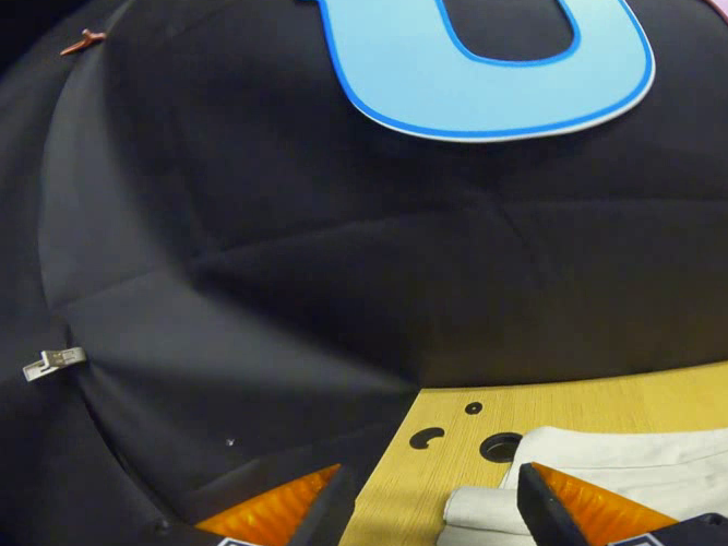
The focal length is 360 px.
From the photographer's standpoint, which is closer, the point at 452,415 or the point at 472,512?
the point at 472,512

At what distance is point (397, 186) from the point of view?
31.1 centimetres

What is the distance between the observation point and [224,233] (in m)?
0.40

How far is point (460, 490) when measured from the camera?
24.0 centimetres

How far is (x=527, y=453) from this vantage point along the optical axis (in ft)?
0.92

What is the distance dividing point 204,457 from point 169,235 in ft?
1.20

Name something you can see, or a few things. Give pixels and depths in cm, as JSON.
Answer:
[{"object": "wooden table", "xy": [665, 399], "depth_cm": 27.0}, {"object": "black booth wall", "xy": [445, 263], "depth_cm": 33.6}]

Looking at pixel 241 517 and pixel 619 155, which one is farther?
pixel 619 155

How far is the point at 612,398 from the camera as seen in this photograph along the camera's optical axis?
1.040 ft

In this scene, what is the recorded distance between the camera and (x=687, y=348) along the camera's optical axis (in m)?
0.28

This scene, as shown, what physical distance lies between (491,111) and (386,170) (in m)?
0.11

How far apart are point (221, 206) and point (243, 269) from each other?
0.09 meters

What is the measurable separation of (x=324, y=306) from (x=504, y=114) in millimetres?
302

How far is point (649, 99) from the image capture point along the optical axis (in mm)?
183

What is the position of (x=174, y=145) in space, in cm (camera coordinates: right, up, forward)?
(-25.3, 19.1, 37.9)

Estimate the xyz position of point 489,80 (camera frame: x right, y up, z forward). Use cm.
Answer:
(9.0, 18.1, 23.0)

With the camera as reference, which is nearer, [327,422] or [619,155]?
[619,155]

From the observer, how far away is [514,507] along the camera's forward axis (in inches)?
8.14
